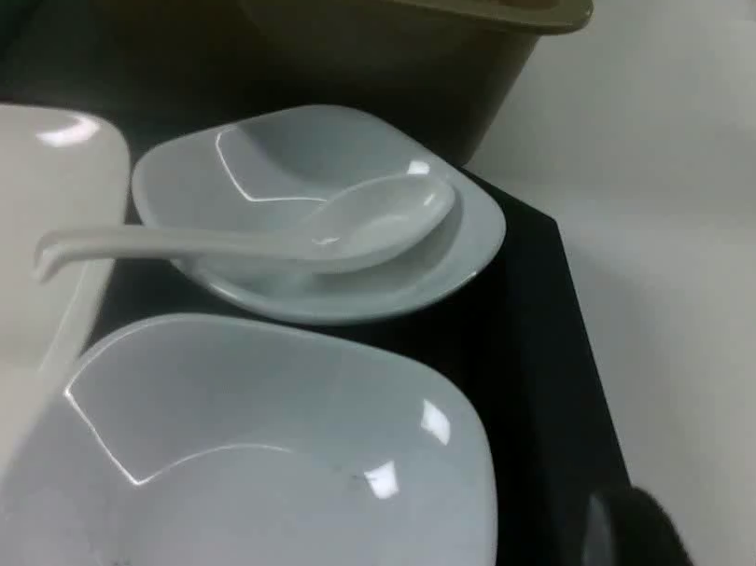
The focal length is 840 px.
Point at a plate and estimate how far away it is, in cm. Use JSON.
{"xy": [239, 177], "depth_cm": 34.8}
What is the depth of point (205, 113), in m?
0.383
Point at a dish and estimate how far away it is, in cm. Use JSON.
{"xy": [243, 501], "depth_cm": 24.6}
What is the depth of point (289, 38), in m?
0.340
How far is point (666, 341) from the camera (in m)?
0.337
